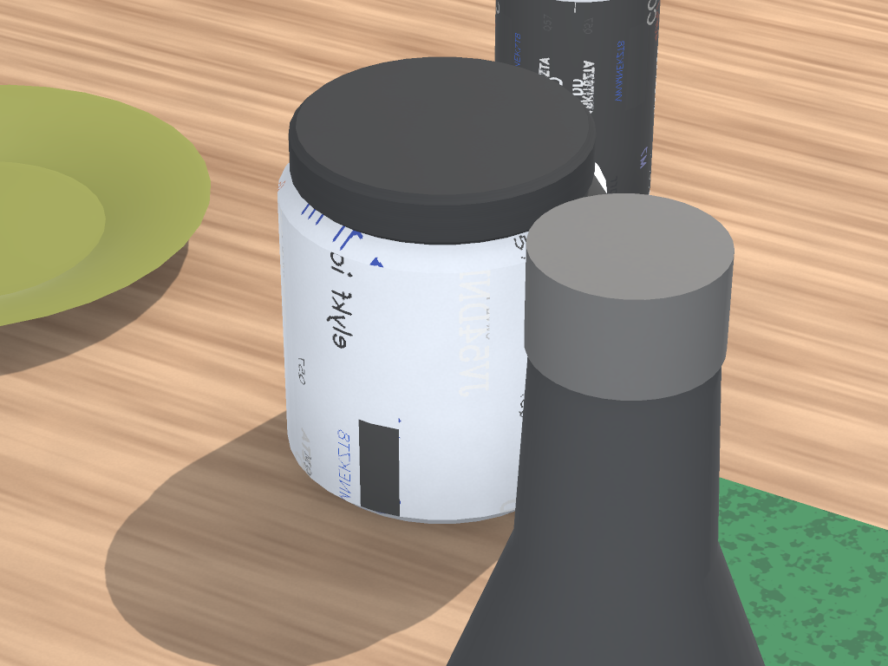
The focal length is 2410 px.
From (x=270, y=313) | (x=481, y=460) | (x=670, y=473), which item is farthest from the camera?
(x=270, y=313)

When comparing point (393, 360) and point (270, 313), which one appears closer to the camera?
point (393, 360)

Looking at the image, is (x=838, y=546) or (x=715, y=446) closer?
(x=715, y=446)

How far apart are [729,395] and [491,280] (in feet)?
0.425

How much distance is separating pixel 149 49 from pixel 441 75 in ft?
0.907

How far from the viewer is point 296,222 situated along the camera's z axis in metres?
0.639

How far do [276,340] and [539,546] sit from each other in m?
0.391

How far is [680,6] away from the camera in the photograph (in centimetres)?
95.3

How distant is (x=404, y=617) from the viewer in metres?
0.637

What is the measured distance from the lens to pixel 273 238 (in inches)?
31.55

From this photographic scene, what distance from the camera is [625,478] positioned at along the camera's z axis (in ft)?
1.155

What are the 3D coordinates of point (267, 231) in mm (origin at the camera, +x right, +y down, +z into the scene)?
(-59, -34, 806)

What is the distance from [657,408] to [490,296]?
28.0 cm

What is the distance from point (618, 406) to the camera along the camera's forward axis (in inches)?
13.61

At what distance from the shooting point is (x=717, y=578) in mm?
373

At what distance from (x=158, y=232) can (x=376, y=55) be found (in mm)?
168

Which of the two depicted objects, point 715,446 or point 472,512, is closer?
point 715,446

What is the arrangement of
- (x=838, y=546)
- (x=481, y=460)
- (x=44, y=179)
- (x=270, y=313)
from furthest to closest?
(x=44, y=179) > (x=270, y=313) > (x=481, y=460) > (x=838, y=546)

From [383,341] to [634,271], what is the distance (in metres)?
0.296

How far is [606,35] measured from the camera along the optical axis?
74.5cm

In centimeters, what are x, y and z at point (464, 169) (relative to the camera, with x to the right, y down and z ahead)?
(0.5, -4.2, 62.4)

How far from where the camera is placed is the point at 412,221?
2.022 feet

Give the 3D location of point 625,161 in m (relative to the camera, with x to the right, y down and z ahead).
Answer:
(0.058, -0.055, 0.774)
